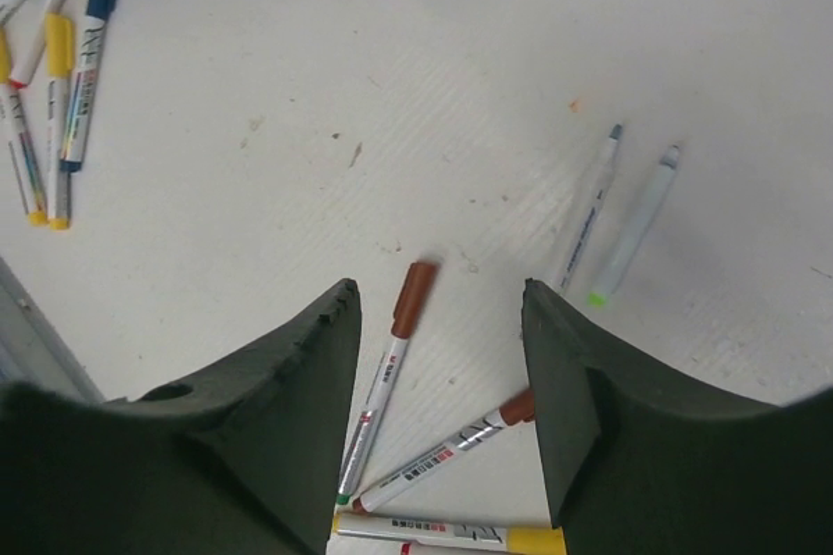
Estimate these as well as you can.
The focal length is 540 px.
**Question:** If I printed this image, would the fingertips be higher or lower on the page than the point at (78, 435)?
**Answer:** Higher.

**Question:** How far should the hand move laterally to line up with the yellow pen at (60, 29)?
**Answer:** Left by 251 mm.

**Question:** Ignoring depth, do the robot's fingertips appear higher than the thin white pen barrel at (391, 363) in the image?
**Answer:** Yes.

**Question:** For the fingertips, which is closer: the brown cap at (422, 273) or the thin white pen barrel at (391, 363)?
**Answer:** The brown cap.

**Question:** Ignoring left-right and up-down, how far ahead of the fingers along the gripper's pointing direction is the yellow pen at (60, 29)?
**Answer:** 240 mm.

